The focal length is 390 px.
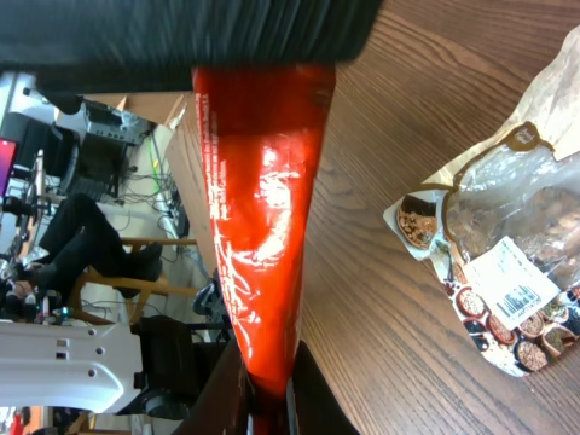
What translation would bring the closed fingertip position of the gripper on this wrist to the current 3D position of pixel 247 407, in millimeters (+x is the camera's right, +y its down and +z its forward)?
(-4, 3, -18)

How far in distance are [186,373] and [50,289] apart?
1706 millimetres

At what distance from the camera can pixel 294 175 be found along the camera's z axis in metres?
0.062

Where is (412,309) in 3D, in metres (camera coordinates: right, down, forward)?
(0.103, 0.077, 0.333)

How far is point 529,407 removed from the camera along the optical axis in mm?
258

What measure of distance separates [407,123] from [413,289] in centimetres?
15.4

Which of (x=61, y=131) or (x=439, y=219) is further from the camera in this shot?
(x=61, y=131)

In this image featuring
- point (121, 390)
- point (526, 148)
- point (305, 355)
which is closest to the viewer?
point (305, 355)

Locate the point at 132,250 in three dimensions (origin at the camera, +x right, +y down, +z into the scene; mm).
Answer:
(-930, 196, 2271)

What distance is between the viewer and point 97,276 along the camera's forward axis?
1971mm

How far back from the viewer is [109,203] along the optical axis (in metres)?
3.588

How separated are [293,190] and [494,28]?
1.134ft

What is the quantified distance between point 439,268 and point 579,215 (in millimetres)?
91

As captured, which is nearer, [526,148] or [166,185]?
[526,148]

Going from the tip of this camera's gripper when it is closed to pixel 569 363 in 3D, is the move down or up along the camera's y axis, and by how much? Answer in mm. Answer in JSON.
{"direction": "down", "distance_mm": 55}

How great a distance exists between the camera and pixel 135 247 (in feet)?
7.528

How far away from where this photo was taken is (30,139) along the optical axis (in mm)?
3439

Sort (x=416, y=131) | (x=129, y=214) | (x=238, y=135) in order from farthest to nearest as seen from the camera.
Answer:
(x=129, y=214)
(x=416, y=131)
(x=238, y=135)

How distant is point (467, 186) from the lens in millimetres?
295

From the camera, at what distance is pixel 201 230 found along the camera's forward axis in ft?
2.134

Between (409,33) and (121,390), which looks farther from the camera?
(409,33)

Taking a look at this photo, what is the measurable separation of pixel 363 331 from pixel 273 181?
332 mm

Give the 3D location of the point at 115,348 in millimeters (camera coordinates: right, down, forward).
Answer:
(-147, 110, 323)

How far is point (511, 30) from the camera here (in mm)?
314

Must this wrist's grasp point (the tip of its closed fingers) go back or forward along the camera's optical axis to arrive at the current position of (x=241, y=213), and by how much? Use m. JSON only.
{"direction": "back", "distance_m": 0.030}

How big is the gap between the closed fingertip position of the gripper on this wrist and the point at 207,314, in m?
0.453
